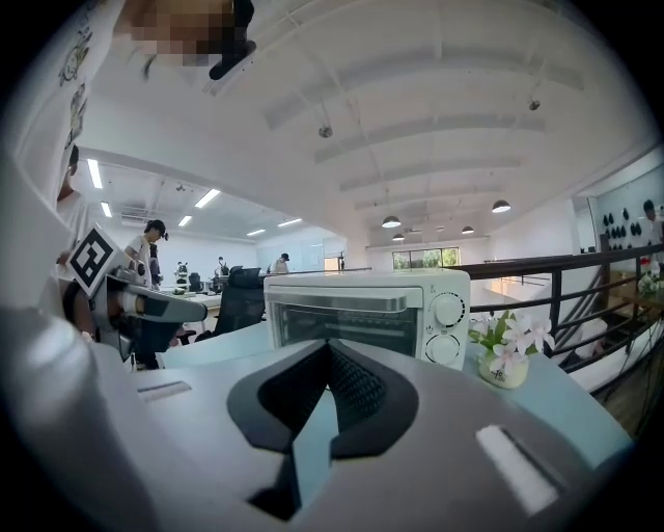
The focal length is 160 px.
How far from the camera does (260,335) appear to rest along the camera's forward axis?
24.85 inches

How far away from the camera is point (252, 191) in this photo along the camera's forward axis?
205.0 cm

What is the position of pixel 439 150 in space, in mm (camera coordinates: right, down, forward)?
(2443, -2539, 2602)

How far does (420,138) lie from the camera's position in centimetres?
243.0

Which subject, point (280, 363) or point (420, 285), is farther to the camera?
point (420, 285)

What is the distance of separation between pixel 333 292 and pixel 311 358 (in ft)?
0.67

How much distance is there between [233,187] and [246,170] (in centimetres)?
34.7

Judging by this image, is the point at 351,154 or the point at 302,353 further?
the point at 351,154

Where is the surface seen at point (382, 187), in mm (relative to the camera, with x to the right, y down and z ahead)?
(1474, -2154, 4047)

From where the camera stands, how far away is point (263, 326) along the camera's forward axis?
0.74m

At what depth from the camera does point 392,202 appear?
14.908ft

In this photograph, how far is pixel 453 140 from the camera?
2246 millimetres

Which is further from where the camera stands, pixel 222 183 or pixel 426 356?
pixel 222 183

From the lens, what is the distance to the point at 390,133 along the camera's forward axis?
2421 millimetres

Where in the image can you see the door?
(363, 313)

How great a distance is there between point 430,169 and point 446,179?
729 millimetres

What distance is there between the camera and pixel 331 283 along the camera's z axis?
0.923 ft

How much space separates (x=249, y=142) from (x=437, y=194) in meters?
4.93
